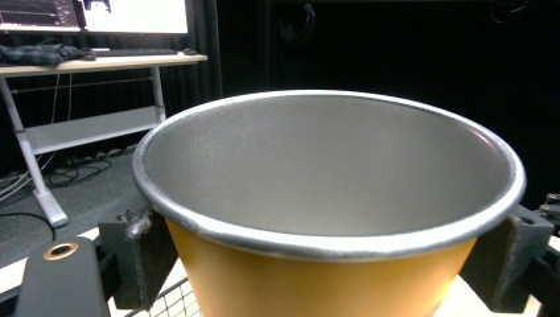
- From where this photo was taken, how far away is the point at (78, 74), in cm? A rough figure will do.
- Maybe 172 cm.
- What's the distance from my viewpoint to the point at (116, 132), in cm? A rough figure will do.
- Close to 182 cm.
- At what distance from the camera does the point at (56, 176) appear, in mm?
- Maybe 1856 mm.
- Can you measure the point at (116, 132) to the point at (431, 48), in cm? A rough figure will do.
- About 180 cm, straight-line.
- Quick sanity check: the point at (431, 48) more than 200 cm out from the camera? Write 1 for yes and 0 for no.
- 0
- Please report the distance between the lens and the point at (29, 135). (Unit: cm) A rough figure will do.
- Estimated at 152 cm.
